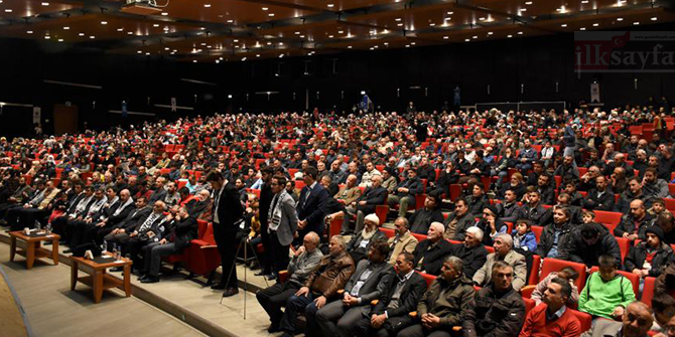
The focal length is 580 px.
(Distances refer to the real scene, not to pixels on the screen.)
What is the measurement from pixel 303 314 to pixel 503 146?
24.2 ft

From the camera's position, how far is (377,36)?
22094mm

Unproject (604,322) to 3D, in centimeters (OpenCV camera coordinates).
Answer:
(189, 109, 407)

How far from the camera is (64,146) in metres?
19.8

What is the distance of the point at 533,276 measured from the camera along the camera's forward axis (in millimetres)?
5152

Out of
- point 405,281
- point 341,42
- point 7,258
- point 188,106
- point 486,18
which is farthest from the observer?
point 188,106

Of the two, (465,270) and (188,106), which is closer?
(465,270)

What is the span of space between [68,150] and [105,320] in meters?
14.7

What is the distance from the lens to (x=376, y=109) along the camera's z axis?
1070 inches

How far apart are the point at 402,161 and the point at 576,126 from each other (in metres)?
4.87

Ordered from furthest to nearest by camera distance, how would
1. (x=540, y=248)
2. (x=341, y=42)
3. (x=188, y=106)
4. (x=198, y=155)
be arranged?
(x=188, y=106), (x=341, y=42), (x=198, y=155), (x=540, y=248)

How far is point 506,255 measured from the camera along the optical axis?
502 cm

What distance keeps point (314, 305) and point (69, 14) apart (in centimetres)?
1562

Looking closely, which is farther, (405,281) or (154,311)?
(154,311)

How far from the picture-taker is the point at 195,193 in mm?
10367

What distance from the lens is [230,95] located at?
103ft

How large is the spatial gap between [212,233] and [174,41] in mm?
16704

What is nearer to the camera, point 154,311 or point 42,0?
point 154,311

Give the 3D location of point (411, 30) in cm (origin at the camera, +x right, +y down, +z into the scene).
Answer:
(270, -504, 2108)

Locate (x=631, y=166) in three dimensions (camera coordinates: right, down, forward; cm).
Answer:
(446, -3, 877)

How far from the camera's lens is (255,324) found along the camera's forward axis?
5.57 metres

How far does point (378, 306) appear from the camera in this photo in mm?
4754

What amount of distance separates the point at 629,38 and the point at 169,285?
18.5 m
